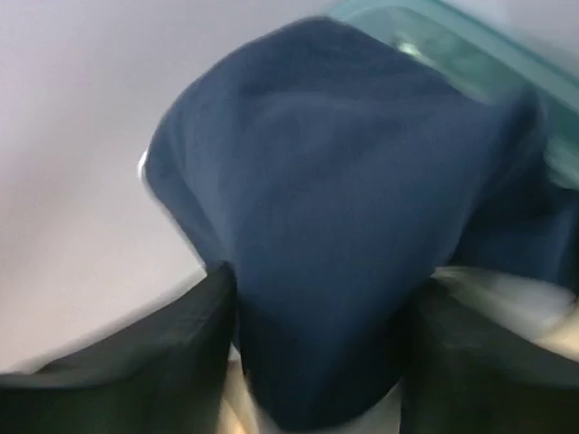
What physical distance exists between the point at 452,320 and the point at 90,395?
0.063m

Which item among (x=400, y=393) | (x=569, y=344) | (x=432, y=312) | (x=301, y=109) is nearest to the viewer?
(x=432, y=312)

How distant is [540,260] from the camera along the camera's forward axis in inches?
6.48

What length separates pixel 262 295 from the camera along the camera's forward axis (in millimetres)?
117

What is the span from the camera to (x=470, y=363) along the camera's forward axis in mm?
71

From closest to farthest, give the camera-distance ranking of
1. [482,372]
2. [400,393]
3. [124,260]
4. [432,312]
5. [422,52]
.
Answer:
[482,372] → [432,312] → [400,393] → [422,52] → [124,260]

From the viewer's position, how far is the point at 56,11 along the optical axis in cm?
31.3

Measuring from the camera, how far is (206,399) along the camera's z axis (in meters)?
0.103

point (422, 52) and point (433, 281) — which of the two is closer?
point (433, 281)

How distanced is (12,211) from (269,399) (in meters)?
0.336

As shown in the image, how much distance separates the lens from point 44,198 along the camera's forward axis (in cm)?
39.0

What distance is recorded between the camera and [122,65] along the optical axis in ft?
1.174

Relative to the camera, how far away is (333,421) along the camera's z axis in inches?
4.52

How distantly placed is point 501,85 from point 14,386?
1.117 feet

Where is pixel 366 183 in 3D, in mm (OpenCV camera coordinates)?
(19, -8, 125)

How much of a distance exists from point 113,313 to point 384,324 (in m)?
0.448

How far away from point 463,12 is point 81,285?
15.11 inches

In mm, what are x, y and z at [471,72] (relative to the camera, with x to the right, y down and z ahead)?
(127, -101, 347)

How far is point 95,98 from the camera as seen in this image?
363 mm

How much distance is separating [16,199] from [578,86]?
0.378m

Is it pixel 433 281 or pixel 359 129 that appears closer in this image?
pixel 433 281

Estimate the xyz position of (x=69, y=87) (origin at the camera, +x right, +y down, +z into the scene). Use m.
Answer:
(-0.147, -0.087, 0.348)

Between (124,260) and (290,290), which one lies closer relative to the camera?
(290,290)
